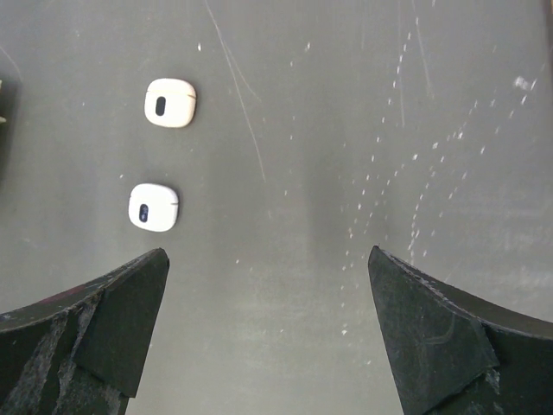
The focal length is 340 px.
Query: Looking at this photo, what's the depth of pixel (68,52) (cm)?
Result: 40.7
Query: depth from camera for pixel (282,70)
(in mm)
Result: 296
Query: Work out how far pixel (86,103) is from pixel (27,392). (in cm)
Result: 40.6
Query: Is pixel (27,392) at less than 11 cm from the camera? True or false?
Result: True.
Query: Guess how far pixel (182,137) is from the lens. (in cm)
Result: 33.8
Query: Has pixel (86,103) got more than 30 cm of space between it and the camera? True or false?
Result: True.
